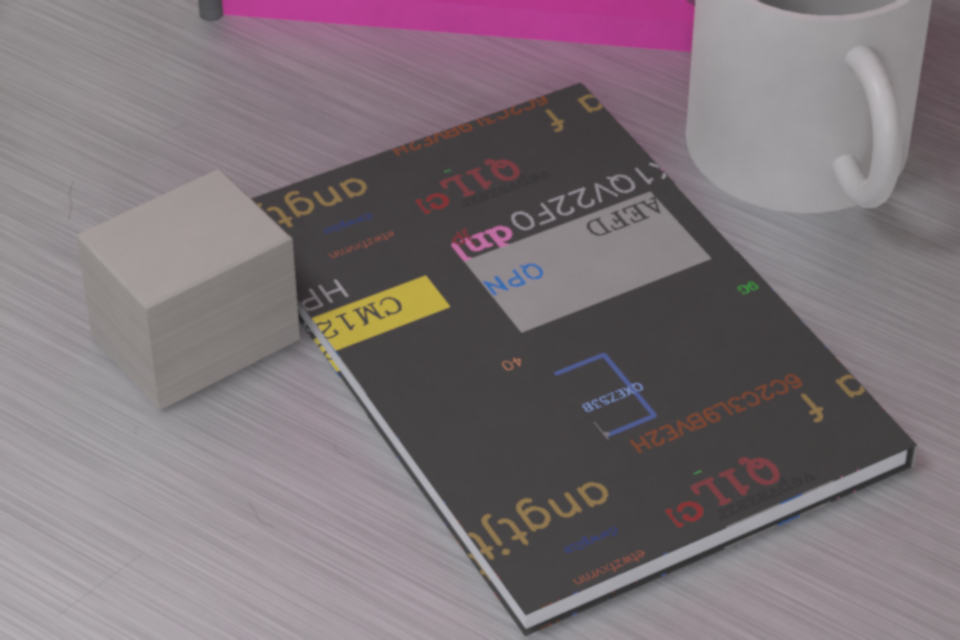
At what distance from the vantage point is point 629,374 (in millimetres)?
853

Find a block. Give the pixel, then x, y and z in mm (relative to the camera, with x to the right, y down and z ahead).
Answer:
(189, 287), at (-97, -11, 829)

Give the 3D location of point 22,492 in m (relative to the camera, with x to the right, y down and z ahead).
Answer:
(-0.153, 0.058, 0.830)

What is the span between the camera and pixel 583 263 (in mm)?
894

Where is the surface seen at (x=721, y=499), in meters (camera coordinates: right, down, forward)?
(0.079, 0.059, 0.812)

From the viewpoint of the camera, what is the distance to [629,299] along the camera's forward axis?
34.65 inches

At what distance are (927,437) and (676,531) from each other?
4.09 inches

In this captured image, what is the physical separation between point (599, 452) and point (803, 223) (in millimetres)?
150

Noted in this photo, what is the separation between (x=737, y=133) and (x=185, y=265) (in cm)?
21.6

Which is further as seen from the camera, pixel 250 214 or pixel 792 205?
pixel 792 205

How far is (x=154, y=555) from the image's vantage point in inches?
31.90

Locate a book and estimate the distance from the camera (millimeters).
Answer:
[571, 355], 860 millimeters

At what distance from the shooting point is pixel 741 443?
83.0 centimetres

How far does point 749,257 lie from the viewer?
35.93 inches

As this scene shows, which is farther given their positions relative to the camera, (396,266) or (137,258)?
(396,266)

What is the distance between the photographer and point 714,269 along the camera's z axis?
891 millimetres

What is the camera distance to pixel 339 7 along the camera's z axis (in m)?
1.01

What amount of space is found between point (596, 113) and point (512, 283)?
10.1 centimetres

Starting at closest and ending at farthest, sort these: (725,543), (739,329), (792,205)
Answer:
(725,543) < (739,329) < (792,205)
